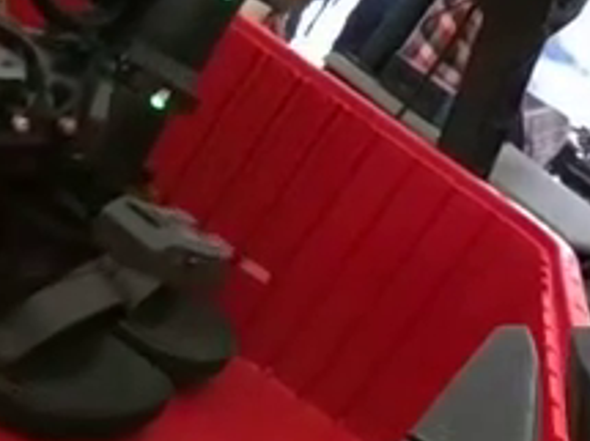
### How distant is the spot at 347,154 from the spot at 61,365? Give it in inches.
roughly 8.8 inches

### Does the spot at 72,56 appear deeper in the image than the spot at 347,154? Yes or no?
no

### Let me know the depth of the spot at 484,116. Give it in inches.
roughly 26.0 inches

